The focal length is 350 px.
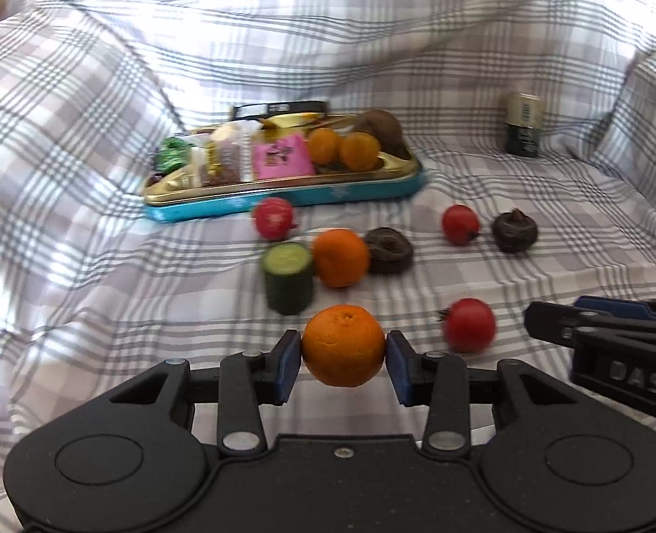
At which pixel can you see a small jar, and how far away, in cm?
(521,124), 40.3 cm

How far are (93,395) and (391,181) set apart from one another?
0.996ft

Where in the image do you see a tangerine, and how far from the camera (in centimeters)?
(344, 349), 13.1 centimeters

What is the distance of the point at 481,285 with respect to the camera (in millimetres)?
242

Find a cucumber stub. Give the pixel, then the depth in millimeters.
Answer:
[288,277], 216 millimeters

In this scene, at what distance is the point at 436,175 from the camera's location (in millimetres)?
346

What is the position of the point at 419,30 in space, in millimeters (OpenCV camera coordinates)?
(113, -300, 358)

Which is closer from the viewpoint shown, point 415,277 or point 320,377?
point 320,377

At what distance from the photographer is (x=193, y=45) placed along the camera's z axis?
378 millimetres

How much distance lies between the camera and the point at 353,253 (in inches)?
9.22

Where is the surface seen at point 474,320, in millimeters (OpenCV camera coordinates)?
(85, 32, 190)

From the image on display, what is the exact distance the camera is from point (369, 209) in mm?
320

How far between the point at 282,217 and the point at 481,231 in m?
0.176

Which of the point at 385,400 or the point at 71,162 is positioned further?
the point at 71,162

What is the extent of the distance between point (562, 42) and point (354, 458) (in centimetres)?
55.2

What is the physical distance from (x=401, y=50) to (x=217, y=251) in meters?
0.338

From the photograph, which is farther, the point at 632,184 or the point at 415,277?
the point at 632,184

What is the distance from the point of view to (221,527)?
0.133 feet

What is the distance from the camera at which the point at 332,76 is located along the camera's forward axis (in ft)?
1.371

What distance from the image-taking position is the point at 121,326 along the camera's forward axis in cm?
22.2
